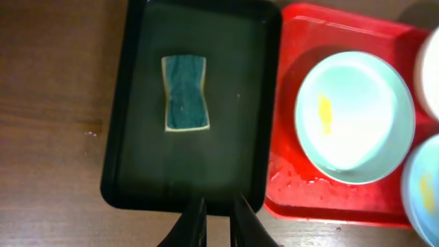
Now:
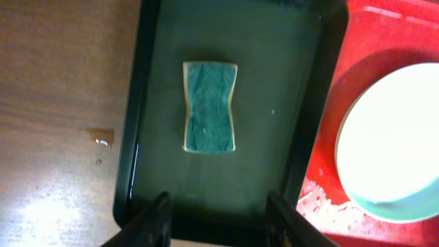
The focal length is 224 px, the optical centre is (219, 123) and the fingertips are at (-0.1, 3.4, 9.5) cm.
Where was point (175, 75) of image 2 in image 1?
[155, 69]
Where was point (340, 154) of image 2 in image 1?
[300, 130]
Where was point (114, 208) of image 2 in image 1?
[101, 189]
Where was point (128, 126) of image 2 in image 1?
[115, 112]
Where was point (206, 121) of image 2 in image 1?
[182, 101]
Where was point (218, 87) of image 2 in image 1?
[191, 73]
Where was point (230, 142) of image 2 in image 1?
[205, 119]
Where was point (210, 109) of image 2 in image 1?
[186, 91]
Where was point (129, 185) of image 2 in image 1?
[116, 167]
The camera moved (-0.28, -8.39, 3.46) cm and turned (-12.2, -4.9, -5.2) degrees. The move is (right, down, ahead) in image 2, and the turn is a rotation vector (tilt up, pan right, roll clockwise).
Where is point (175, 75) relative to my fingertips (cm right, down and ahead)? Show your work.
Same point in image 1: (155, 69)
Lens distortion: small
Corrected for the turn = (155, 69) rotated by (12.2, 4.9, 5.2) degrees = (179, 11)
Parallax in y = 11 - 75 = -64 px
Pixels from centre = 11 - 123 = -112 px
Depth = (focal length * move down - pixels from centre * move ahead) / parallax = (224 * (-8.39) - (-112) * 3.46) / (-64) = (-1879.36 - (-387.52)) / (-64) = -1491.84 / (-64) = 23.3 cm
Right of the camera ~ -4.7 cm
Down from the camera ~ -5.1 cm
Offset = (right, down, depth) - fingertips = (-4.7, -5.1, 23.3) - (-0.1, 3.4, 9.5) = (-4.6, -8.5, 13.8) cm
Between the fingers? no
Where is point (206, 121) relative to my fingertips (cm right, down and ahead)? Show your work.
Same point in image 1: (182, 101)
Lens distortion: small
Corrected for the turn = (182, 101) rotated by (12.2, 4.9, 5.2) degrees = (205, 49)
Parallax in y = 49 - 121 = -72 px
Pixels from centre = 49 - 123 = -74 px
Depth = (focal length * move down - pixels from centre * move ahead) / parallax = (224 * (-8.39) - (-74) * 3.46) / (-72) = (-1879.36 - (-256.04)) / (-72) = -1623.32 / (-72) = 22.5 cm
Right of the camera = (x - centre x) * depth / focal length = (206 - 219) * 22.5 / 224 = -1.3 cm
Down from the camera = (y - centre y) * depth / focal length = (121 - 123) * 22.5 / 224 = -0.2 cm
Offset = (right, down, depth) - fingertips = (-1.3, -0.2, 22.5) - (-0.1, 3.4, 9.5) = (-1.2, -3.6, 13.0) cm
Between the fingers? no
